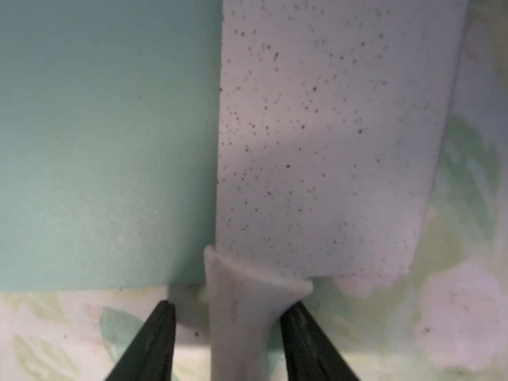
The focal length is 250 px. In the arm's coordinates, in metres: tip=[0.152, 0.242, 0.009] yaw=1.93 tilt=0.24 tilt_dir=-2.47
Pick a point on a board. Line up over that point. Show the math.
Board: pixel (35, 109)
Where the gripper would land: (220, 306)
Error right in the image ≈ -0.060 m
Error up in the image ≈ 0.068 m
Image right, in the arm's axes = (cos(yaw), sin(yaw)) = (cos(1.93), sin(1.93)) = (-0.352, 0.936)
Image up, in the arm's axes = (-sin(yaw), cos(yaw)) = (-0.936, -0.352)
Move = error right * image right + error up * image up = -0.060 * (-0.352, 0.936) + 0.068 * (-0.936, -0.352) = (-0.043, -0.080) m
Target = tip + move = (0.152, 0.242) + (-0.043, -0.080) = (0.109, 0.162) m
Distance to move = sqrt((-0.043)^2 + (-0.080)^2) = 0.091 m
Already lined up (within 0.02 m)? 0.091 >= 0.02, so no
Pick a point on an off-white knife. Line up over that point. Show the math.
Off-white knife: pixel (324, 109)
Where the gripper would land: (220, 306)
Error right in the image ≈ 0.031 m
Error up in the image ≈ 0.069 m
Image right, in the arm's axes = (cos(yaw), sin(yaw)) = (cos(1.93), sin(1.93)) = (-0.352, 0.936)
Image up, in the arm's axes = (-sin(yaw), cos(yaw)) = (-0.936, -0.352)
Move = error right * image right + error up * image up = 0.031 * (-0.352, 0.936) + 0.069 * (-0.936, -0.352) = (-0.075, 0.005) m
Target = tip + move = (0.152, 0.242) + (-0.075, 0.005) = (0.077, 0.247) m
Distance to move = sqrt((-0.075)^2 + 0.005^2) = 0.075 m
Already lined up (within 0.02 m)? 0.075 >= 0.02, so no
